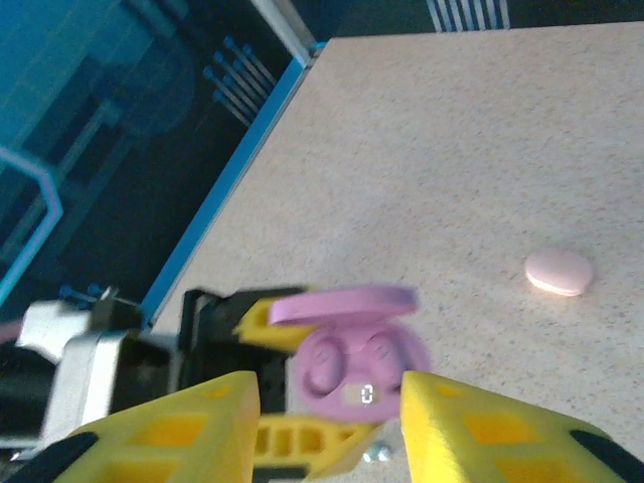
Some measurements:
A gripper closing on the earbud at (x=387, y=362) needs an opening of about 13mm.
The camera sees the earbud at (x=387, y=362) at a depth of 156mm.
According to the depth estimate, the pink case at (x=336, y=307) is 140mm from the camera.
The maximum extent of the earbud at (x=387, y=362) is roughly 22mm.
